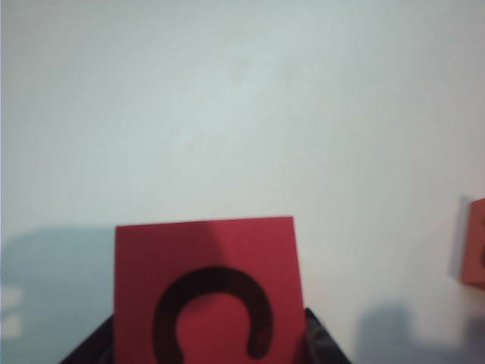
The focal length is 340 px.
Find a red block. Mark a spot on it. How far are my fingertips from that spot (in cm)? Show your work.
Where the fingertips would meet: pixel (215, 320), depth ≈ 9.5 cm
Red block: pixel (208, 291), depth ≈ 9.0 cm
Forward = object depth − fingertip depth = 9.0 − 9.5 = -0.5 cm
Right of the fingertips ≈ -0.1 cm
Down from the fingertips ≈ -0.9 cm
Total distance = √(forward² + right² + down²) = √((-0.5)² + (-0.1)² + (-0.9)²) = 1.0 cm
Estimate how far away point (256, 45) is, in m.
0.215
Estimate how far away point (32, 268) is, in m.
0.170
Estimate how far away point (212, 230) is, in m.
0.095
